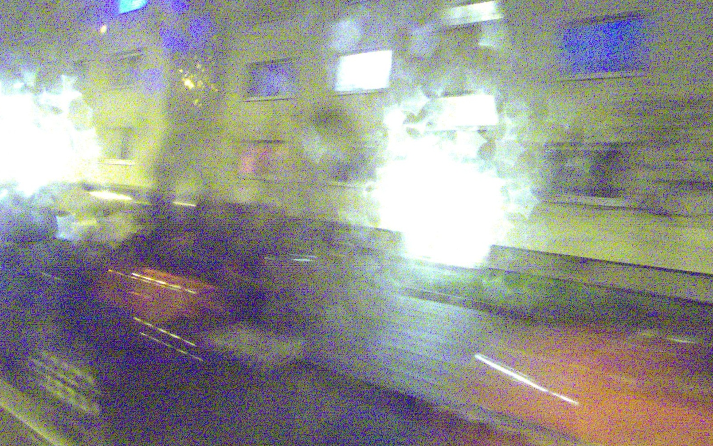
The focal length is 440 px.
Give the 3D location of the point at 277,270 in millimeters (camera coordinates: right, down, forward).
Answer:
(-588, 338, 3250)

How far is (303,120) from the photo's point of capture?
14655 millimetres

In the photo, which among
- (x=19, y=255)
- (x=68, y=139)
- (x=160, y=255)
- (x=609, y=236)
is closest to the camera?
(x=160, y=255)

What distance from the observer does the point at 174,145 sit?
1520 cm

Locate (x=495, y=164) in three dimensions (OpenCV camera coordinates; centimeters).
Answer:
(353, -143, 1126)

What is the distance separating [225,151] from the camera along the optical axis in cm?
1667

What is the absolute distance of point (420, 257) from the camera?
41.2ft

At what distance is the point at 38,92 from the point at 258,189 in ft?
44.9

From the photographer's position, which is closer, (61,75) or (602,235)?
(602,235)

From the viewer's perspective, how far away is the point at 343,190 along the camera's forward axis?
13.7 metres

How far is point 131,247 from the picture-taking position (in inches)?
97.5

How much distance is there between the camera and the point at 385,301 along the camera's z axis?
686 centimetres

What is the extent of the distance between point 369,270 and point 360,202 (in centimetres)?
378

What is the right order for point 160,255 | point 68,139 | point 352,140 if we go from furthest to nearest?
point 68,139 > point 352,140 > point 160,255

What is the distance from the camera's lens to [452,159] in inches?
419

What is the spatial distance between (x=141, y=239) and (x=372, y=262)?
9.10m

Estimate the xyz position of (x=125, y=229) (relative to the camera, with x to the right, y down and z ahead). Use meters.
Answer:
(-1.35, 0.04, 2.50)

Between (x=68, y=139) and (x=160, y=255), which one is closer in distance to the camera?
(x=160, y=255)

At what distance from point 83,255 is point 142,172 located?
46.1 ft

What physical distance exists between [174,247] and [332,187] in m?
11.0

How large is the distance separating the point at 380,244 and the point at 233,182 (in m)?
6.63

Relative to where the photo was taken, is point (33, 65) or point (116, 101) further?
point (33, 65)

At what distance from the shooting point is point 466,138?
12001 mm
